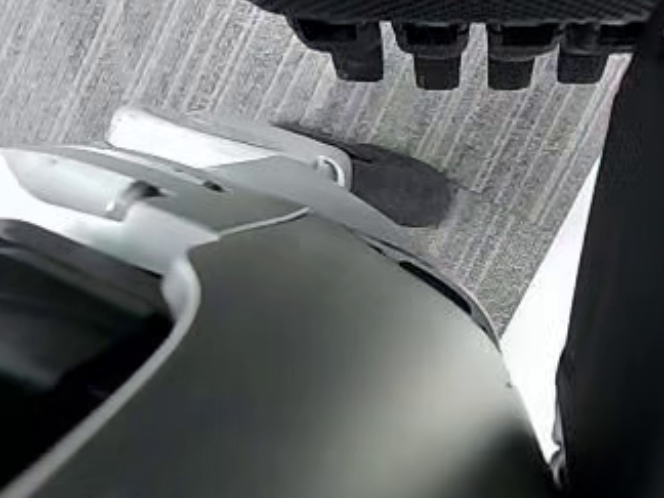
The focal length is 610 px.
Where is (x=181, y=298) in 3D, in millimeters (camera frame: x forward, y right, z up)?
(84, -18, -6)

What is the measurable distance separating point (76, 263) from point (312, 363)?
0.151ft

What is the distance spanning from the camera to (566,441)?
7.6 cm

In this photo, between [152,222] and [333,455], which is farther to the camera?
[152,222]

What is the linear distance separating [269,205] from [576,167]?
54.0 cm

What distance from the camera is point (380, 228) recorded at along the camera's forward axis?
0.201 metres

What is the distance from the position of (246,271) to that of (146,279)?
0.067 ft

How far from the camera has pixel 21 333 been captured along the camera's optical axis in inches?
3.34

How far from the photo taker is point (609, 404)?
6.2 centimetres

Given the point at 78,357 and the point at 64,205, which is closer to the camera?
the point at 78,357

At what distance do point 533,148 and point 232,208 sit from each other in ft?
1.751

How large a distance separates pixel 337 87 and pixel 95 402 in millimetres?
577

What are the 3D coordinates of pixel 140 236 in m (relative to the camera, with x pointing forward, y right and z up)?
(0.118, -0.033, 0.003)

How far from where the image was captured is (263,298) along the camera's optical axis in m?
0.081

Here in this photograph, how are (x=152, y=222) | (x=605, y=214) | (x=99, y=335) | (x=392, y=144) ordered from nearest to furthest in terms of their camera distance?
(x=605, y=214), (x=99, y=335), (x=152, y=222), (x=392, y=144)

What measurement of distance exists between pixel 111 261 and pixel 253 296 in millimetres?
35

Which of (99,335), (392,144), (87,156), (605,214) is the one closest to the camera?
(605,214)

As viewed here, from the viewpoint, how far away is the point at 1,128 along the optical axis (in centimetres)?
68.1

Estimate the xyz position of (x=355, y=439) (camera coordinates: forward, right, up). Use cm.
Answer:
(6.7, 0.3, -2.0)

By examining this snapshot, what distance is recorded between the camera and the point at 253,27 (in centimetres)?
62.0

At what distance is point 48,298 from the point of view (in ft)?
0.308

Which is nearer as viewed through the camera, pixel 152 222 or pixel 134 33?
pixel 152 222

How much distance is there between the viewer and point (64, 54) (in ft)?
2.141
